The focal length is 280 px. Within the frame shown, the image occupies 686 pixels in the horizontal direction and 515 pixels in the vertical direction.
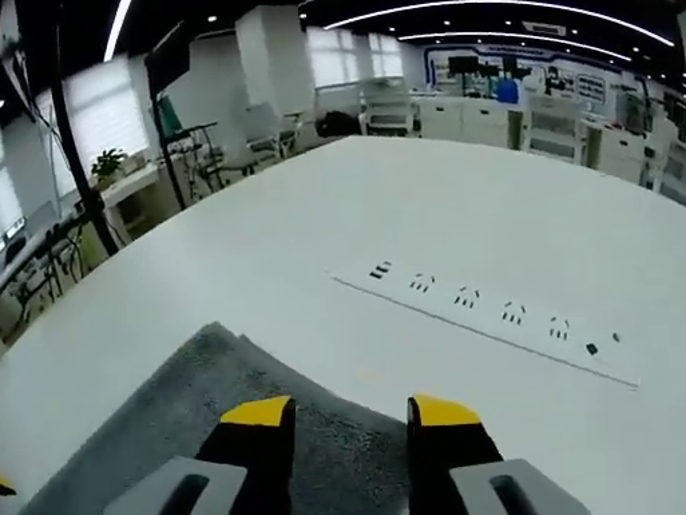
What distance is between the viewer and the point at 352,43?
4655mm

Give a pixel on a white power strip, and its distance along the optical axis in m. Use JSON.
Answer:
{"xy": [490, 327], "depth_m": 0.188}

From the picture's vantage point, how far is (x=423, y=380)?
0.16 meters

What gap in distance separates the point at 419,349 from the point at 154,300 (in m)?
0.30

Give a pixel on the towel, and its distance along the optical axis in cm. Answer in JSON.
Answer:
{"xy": [155, 423], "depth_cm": 14.3}

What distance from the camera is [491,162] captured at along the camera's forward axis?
1.682ft

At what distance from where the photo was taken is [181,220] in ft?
1.63

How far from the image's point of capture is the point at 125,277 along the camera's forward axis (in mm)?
347

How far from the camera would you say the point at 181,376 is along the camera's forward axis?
17.8cm

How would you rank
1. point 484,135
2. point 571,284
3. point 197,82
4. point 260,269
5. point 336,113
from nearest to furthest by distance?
1. point 571,284
2. point 260,269
3. point 484,135
4. point 336,113
5. point 197,82

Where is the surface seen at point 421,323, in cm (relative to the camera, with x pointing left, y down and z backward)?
(-6.0, 4.9, -20.5)

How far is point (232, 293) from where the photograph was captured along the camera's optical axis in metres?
0.27

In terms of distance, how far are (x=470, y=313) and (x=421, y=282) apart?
0.05 meters

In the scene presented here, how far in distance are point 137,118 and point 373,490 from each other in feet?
15.71

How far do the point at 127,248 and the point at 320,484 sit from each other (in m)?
0.56

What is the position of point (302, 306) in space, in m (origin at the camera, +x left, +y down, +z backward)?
(0.035, 0.043, -0.241)

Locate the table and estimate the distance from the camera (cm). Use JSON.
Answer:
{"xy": [435, 217], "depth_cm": 34.0}

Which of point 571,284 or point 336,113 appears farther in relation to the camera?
point 336,113

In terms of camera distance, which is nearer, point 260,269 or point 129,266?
point 260,269

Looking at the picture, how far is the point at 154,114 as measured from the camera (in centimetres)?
123.8
